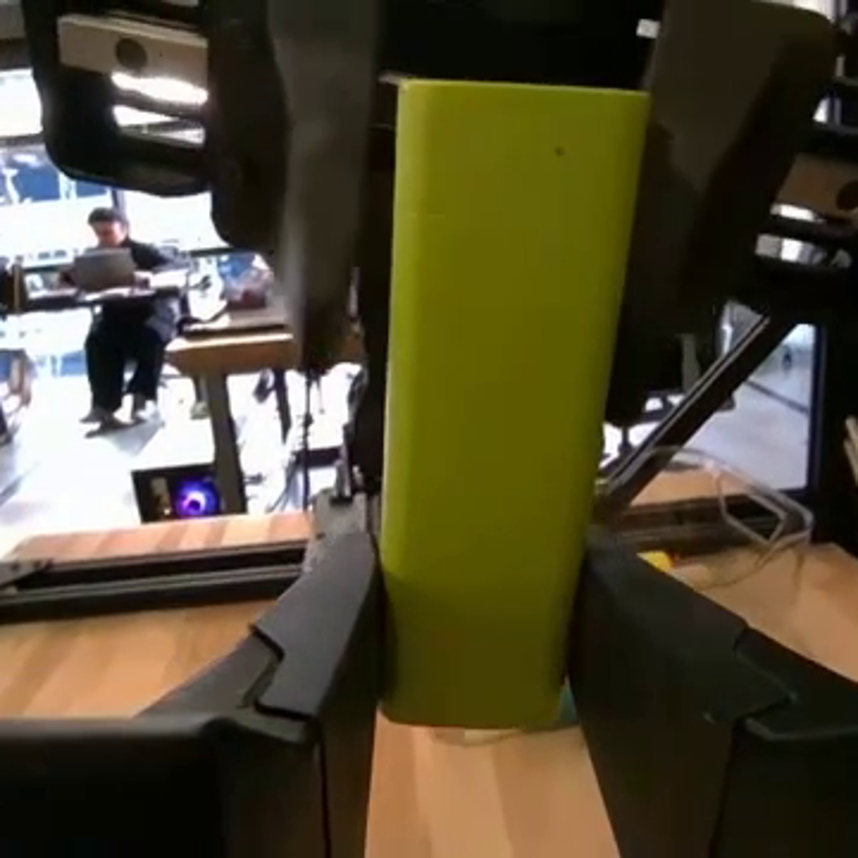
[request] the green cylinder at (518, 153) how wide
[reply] 24 mm
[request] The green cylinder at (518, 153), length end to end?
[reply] 76 mm
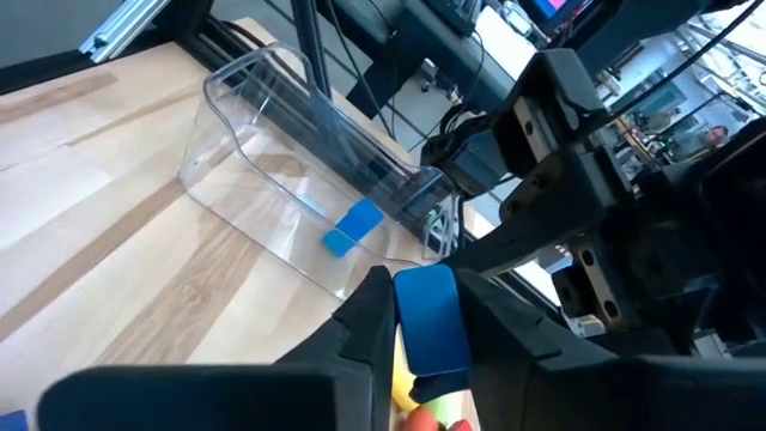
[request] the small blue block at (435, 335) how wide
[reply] 15 mm
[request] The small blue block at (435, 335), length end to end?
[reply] 25 mm
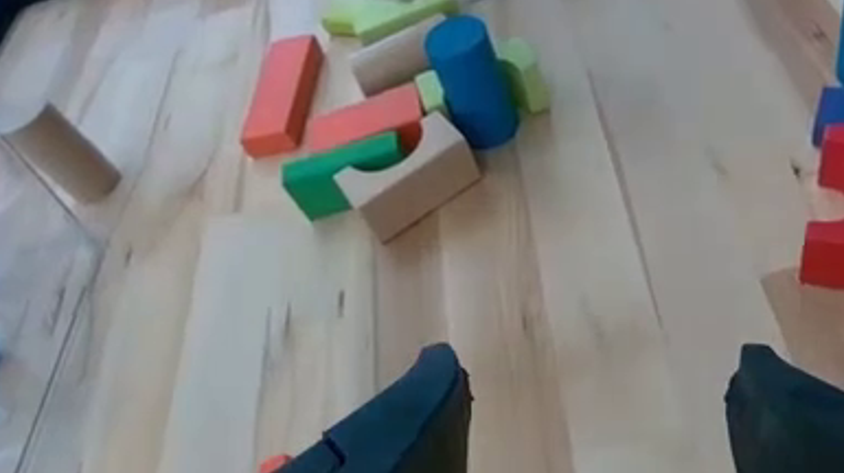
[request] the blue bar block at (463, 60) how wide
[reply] 29 mm
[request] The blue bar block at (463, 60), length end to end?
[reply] 65 mm
